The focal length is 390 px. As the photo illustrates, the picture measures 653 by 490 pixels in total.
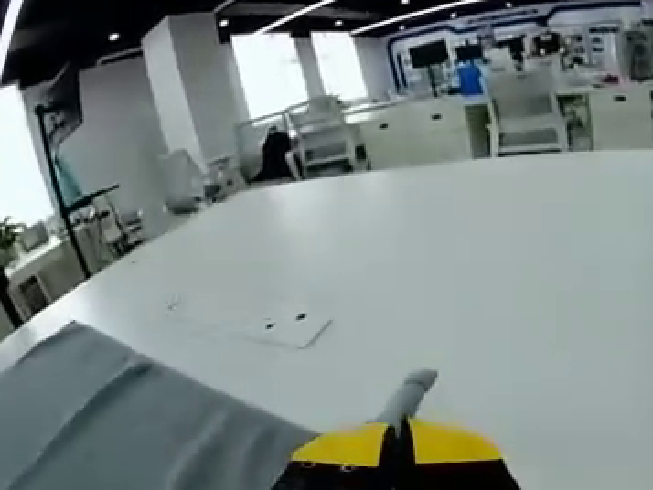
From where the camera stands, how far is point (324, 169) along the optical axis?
2.943m

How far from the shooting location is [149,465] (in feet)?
0.772

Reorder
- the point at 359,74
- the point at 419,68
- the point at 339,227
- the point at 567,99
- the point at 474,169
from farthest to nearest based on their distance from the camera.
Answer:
the point at 359,74 → the point at 419,68 → the point at 567,99 → the point at 474,169 → the point at 339,227

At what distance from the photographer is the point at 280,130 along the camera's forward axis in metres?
2.817

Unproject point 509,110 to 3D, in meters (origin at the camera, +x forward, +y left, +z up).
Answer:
(2.102, -1.104, 0.845)

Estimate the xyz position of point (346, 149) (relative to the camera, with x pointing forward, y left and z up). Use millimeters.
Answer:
(2824, -140, 713)

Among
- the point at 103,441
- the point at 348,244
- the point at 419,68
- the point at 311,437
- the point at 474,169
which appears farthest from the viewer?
the point at 419,68

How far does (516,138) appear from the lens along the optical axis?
6.913 feet

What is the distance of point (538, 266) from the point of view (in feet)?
1.077

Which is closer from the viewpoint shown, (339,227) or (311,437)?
(311,437)

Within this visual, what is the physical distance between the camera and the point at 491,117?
94.08 inches

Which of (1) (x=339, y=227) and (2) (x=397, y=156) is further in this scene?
(2) (x=397, y=156)

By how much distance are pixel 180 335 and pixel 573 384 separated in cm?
39.2

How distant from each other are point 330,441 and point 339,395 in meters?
0.173

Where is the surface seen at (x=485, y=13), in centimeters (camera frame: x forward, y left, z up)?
(517.5, -246.9, 386.3)

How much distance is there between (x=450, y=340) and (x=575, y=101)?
2336 millimetres

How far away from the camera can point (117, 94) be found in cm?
445.3

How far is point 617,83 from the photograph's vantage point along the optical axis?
162.9cm

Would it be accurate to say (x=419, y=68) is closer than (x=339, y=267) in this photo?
No

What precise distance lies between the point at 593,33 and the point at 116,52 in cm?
707.0

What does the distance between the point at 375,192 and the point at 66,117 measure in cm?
180.1

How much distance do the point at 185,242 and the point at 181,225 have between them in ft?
0.694

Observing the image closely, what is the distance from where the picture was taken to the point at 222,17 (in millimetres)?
4782
